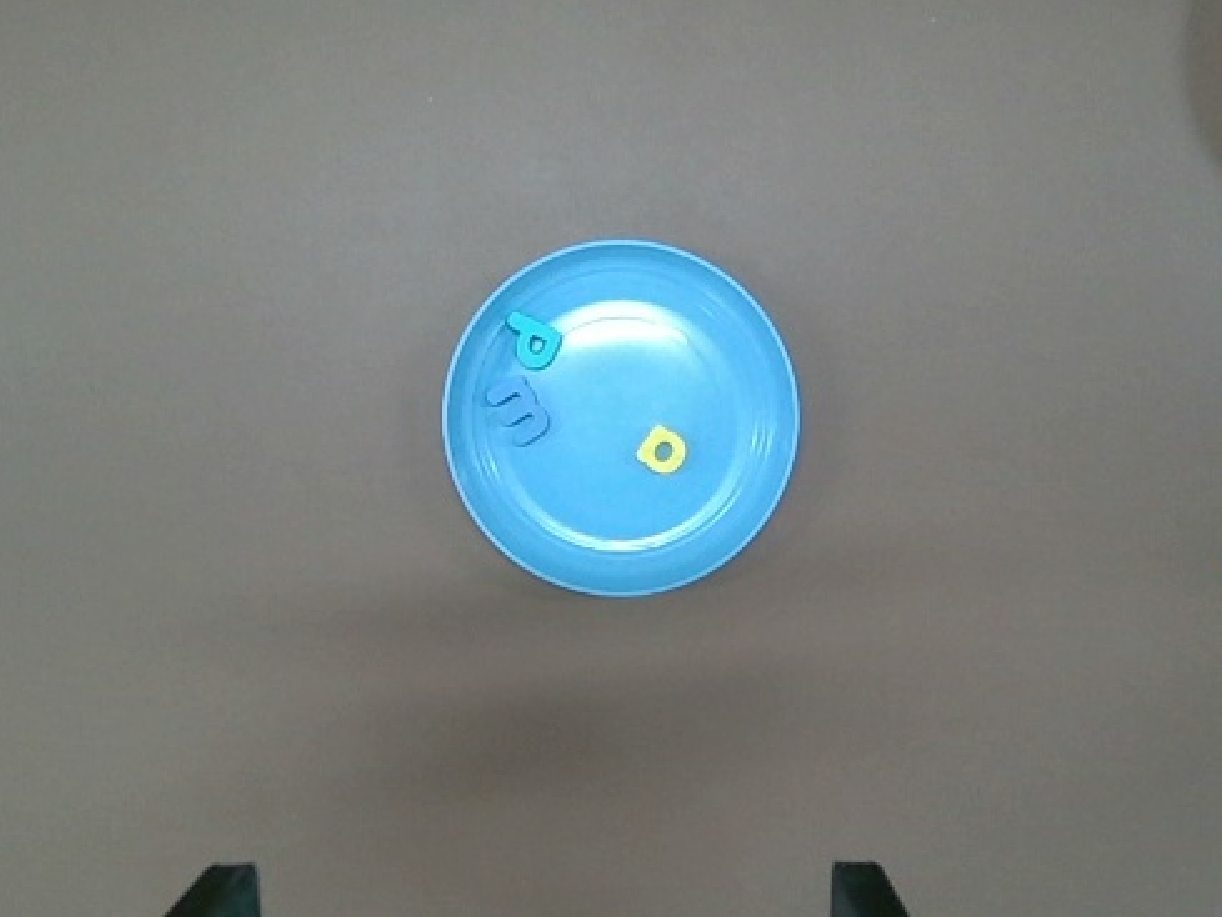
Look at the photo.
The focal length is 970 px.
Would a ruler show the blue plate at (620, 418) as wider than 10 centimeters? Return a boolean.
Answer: true
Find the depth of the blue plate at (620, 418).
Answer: It's roughly 554 millimeters from the lens.
